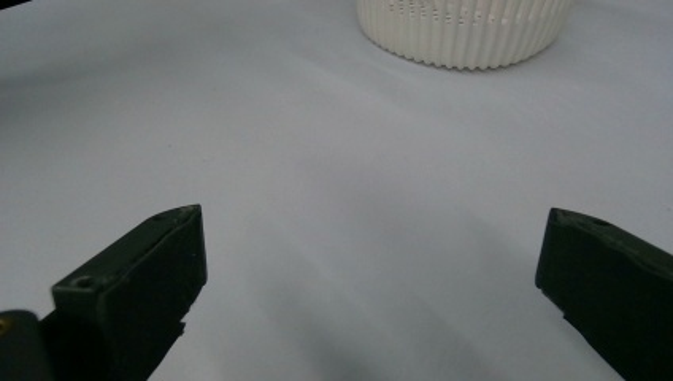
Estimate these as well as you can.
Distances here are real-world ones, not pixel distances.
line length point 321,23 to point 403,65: 100 millimeters
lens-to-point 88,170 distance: 205 millimeters
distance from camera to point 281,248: 155 millimeters
